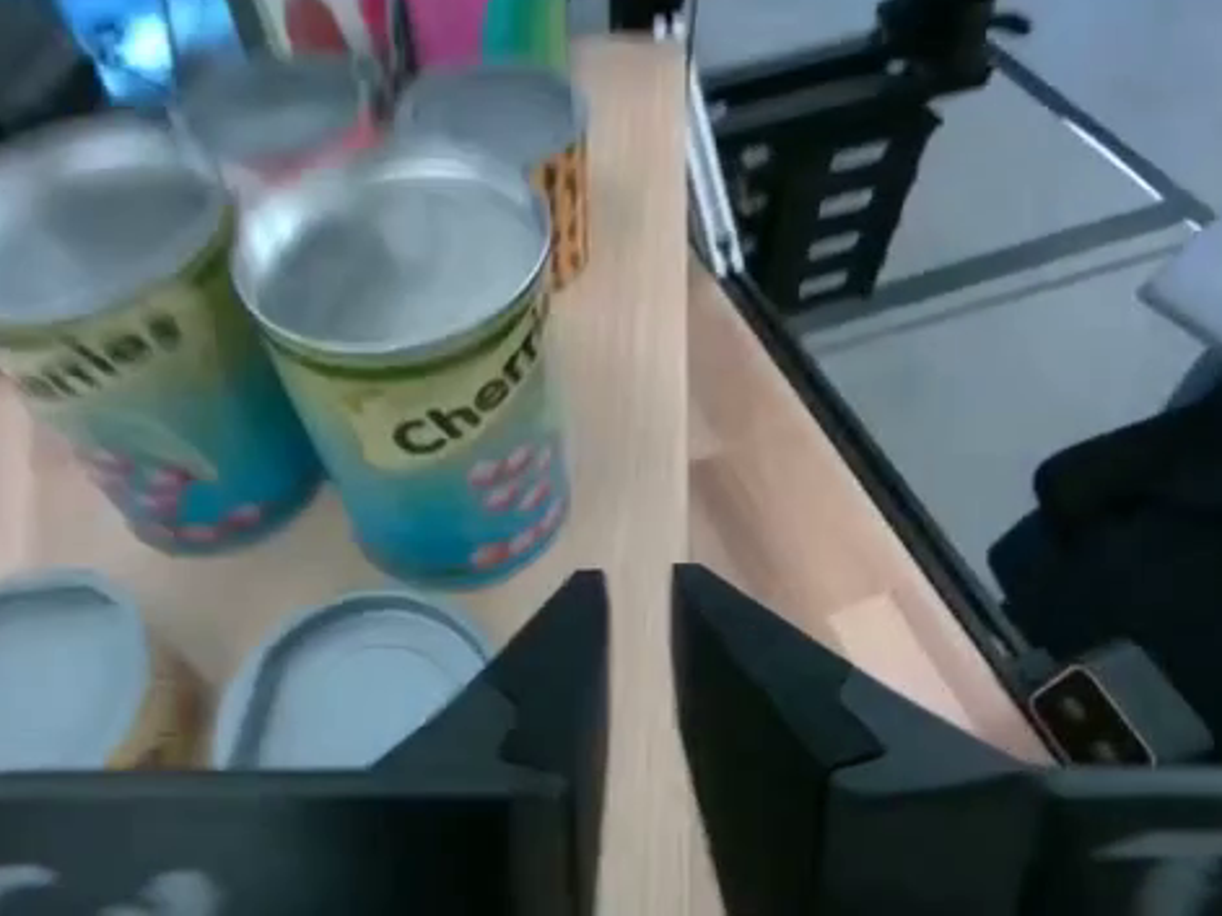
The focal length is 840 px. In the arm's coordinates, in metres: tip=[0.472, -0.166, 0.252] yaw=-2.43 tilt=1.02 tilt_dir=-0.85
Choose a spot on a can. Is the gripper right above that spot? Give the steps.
Can: at (79, 224)
Spot straight below the gripper: below the picture
Error right in the picture ≈ -0.116 m
Error up in the picture ≈ 0.100 m
Picture right, in the arm's axes = (cos(yaw), sin(yaw)) = (cos(-2.43), sin(-2.43)) = (-0.757, -0.653)
Picture up, in the arm's axes = (-sin(yaw), cos(yaw)) = (0.653, -0.757)
Move = error right × picture right + error up × picture up = -0.116 × (-0.757, -0.653) + 0.100 × (0.653, -0.757) = (0.153, 0.000) m
Target = tip + move = (0.472, -0.166) + (0.153, 0.000) = (0.625, -0.166) m
Distance to move = √(0.153² + 0.000²) = 0.153 m
Lined up (within 0.02 m)? 0.153 ≥ 0.02, so no
